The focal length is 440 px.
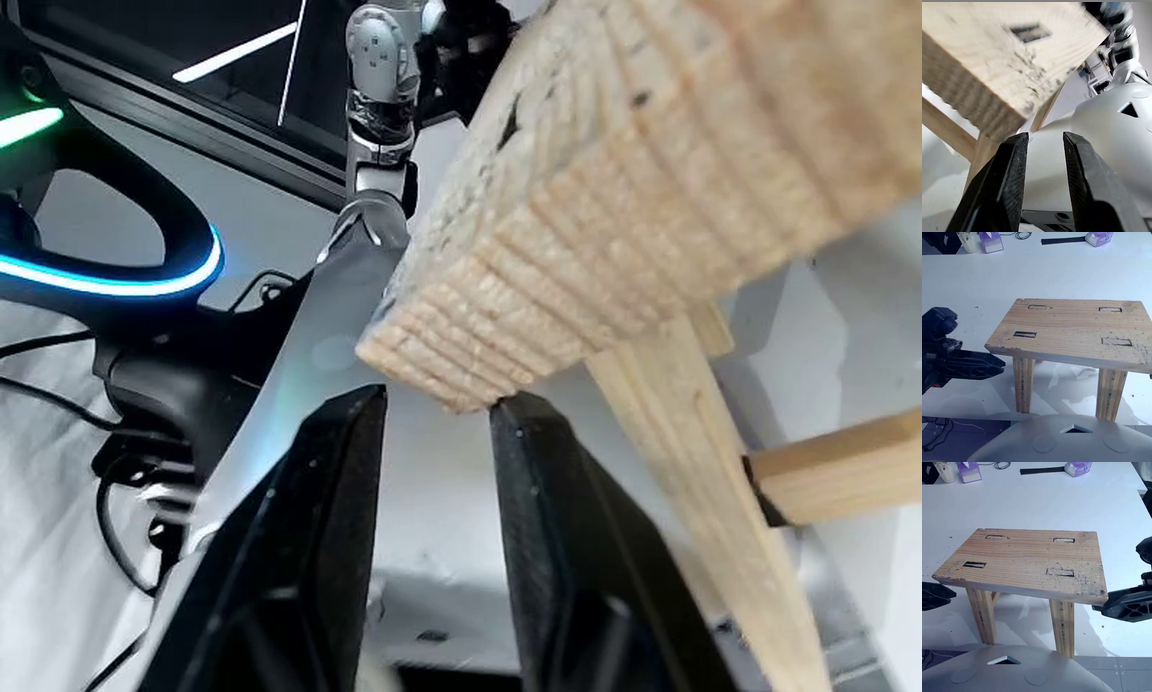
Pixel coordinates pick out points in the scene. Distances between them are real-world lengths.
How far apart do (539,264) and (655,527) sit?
41 mm

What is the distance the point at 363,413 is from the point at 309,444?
13mm

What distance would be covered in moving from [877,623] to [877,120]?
0.281m

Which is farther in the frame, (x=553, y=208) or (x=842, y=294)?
(x=842, y=294)

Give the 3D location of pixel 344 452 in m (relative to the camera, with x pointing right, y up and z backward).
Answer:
(-0.018, -0.013, -0.070)

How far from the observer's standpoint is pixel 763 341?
333mm

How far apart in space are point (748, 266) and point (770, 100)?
2.1 cm

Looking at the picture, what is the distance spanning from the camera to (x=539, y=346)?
77 millimetres

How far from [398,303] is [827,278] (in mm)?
349

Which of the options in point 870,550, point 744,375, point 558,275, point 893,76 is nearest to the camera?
point 893,76

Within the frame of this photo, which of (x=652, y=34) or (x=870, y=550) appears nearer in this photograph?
(x=652, y=34)

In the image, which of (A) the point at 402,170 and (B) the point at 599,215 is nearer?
(B) the point at 599,215

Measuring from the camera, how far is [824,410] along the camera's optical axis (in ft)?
0.907

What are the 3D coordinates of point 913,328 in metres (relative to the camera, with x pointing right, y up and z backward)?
(0.262, 0.024, -0.246)

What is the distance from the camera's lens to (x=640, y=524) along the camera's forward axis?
0.061 metres

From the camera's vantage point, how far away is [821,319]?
29.8cm

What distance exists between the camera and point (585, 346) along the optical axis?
7.4 centimetres

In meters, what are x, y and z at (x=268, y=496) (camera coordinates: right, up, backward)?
(-0.027, -0.018, -0.063)

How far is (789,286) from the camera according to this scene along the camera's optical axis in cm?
32.8

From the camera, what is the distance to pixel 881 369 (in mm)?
254

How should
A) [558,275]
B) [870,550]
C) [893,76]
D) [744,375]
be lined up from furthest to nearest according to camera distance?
[744,375], [870,550], [558,275], [893,76]

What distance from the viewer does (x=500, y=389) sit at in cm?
8.9

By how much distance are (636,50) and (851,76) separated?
0.028 m
